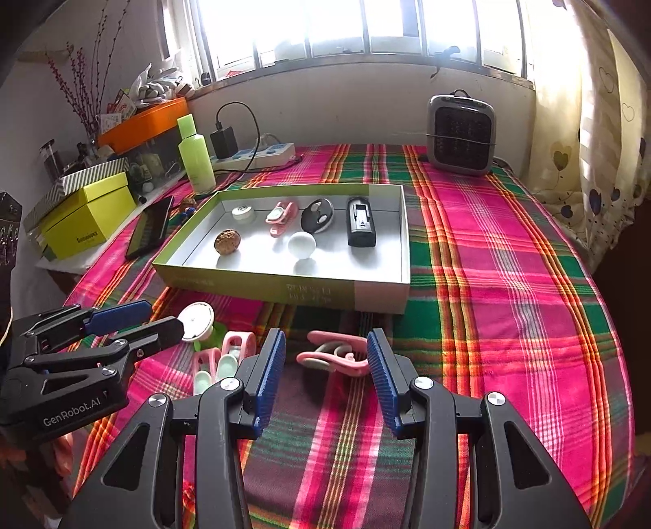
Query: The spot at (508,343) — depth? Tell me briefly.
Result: 146 mm, roughly.
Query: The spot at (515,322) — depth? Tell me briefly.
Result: 156 mm, roughly.
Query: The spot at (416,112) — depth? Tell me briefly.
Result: 479 mm, roughly.
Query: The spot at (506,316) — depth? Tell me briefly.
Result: 162 mm, roughly.
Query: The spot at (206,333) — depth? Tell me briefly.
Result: 156 mm, roughly.
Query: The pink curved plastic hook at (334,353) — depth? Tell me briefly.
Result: 153 mm, roughly.
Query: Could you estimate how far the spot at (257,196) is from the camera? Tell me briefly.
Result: Looks like 303 mm.
